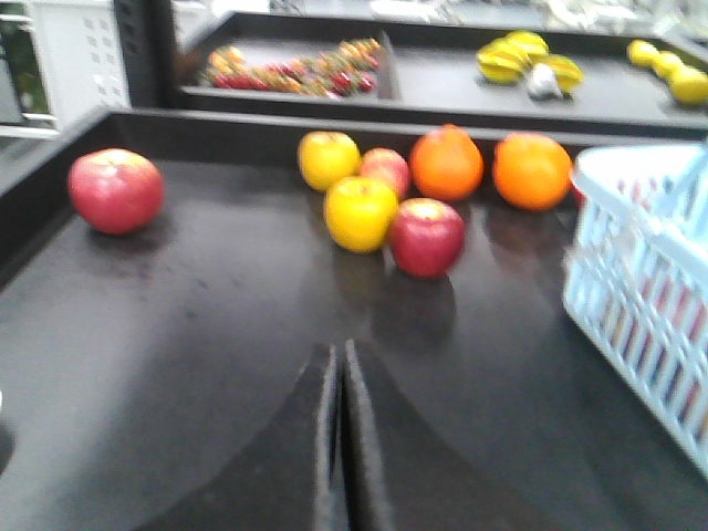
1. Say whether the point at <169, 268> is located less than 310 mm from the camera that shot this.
No.
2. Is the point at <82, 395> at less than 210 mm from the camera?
No.
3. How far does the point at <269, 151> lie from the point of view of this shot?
About 794 mm from the camera.
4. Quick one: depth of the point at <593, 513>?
About 364 mm.
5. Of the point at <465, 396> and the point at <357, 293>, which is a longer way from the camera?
The more distant is the point at <357, 293>.
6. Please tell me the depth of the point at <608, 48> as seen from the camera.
Approximately 1482 mm.
